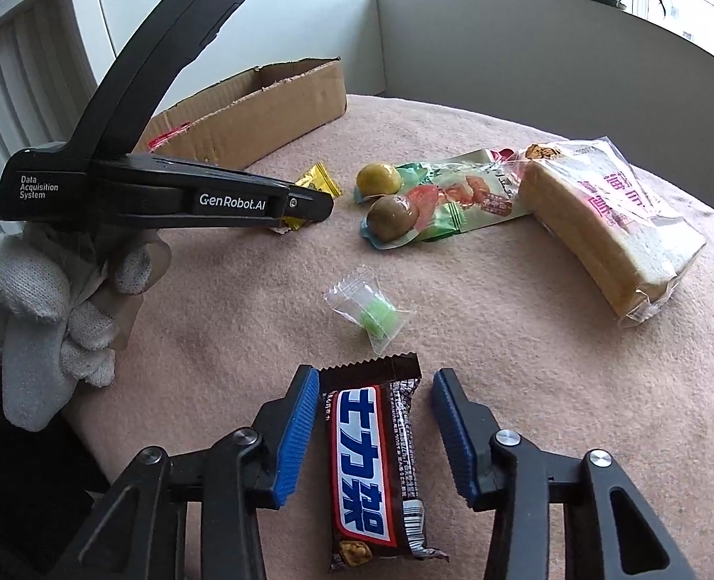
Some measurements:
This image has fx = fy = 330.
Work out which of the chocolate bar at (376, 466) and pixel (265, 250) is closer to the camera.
chocolate bar at (376, 466)
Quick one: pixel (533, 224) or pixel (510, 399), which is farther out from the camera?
pixel (533, 224)
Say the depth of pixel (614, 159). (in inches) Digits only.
5.6
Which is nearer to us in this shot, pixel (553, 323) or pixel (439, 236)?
pixel (553, 323)
